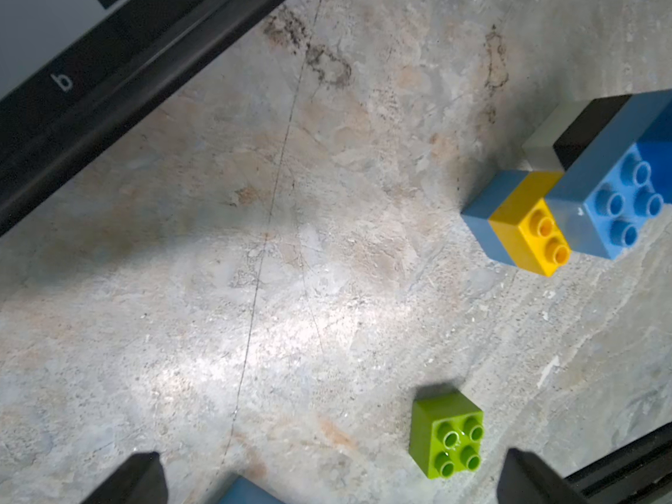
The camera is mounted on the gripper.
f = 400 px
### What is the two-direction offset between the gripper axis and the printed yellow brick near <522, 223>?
Right 0.083 meters, up 0.020 meters

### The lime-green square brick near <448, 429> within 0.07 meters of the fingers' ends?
Nope

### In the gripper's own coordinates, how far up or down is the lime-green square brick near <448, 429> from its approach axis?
Down 0.078 meters

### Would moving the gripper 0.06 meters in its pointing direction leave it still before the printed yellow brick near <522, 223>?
Yep

